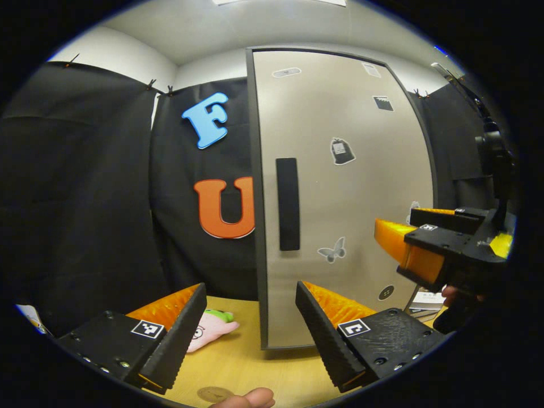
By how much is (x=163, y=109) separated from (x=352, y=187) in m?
1.06

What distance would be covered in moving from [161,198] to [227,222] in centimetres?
36.0

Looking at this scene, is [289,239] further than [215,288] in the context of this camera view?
No

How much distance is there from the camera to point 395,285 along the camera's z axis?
10.85 inches

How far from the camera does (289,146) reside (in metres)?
0.27

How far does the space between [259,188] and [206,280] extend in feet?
2.37

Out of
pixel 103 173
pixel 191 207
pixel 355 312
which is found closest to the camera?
pixel 355 312

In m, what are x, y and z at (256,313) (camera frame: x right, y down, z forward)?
(-0.050, 0.490, 0.593)

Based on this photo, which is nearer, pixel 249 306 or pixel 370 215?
pixel 370 215

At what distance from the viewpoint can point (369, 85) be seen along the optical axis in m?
0.26

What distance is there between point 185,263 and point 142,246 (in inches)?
9.00

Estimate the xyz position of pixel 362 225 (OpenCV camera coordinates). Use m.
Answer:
(0.153, 0.039, 0.275)

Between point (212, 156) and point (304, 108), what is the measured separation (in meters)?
0.60

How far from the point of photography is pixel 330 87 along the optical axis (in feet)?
0.88

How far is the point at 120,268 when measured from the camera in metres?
0.51

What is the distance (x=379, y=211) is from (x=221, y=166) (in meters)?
0.67

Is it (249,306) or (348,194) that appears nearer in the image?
(348,194)

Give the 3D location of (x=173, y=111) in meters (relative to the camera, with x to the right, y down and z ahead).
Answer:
(-0.522, -0.580, 0.766)

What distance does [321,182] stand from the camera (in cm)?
27.3

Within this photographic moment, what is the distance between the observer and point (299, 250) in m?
0.28

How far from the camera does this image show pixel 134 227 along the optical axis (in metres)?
0.63

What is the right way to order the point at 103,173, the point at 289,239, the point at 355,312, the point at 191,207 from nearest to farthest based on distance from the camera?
the point at 355,312 → the point at 289,239 → the point at 103,173 → the point at 191,207

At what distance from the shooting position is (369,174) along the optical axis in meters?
0.27
